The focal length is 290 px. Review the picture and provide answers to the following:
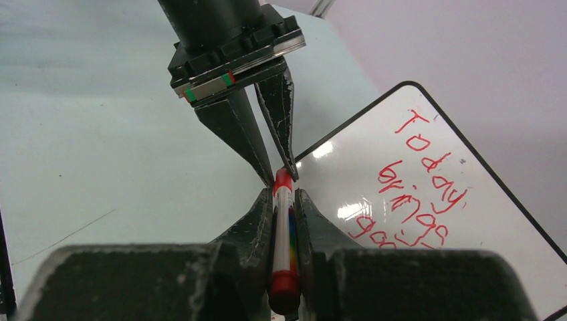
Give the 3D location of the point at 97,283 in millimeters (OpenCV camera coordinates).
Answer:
(-22, 14, 33)

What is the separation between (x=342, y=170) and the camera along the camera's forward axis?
0.343m

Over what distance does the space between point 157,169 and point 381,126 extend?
0.842 feet

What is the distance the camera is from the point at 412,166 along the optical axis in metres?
0.332

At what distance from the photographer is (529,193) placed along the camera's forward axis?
548mm

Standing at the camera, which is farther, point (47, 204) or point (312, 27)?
point (312, 27)

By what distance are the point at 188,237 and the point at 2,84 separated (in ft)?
0.724

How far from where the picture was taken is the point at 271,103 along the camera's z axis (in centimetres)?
17.6

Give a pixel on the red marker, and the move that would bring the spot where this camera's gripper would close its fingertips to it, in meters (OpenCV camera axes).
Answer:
[284,233], offset (0.000, 0.008, -0.050)

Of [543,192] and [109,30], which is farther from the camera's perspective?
[543,192]

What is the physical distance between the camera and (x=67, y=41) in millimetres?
322

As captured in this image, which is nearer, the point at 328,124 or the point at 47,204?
the point at 47,204

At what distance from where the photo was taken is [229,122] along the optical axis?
176mm

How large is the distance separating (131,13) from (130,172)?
10.12 inches

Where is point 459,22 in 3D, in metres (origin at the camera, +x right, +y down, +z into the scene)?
(0.361, -0.289, 0.590)

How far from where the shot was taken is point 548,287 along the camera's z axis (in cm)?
29.9

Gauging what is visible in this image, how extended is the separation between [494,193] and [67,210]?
422 mm

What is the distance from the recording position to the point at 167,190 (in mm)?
294
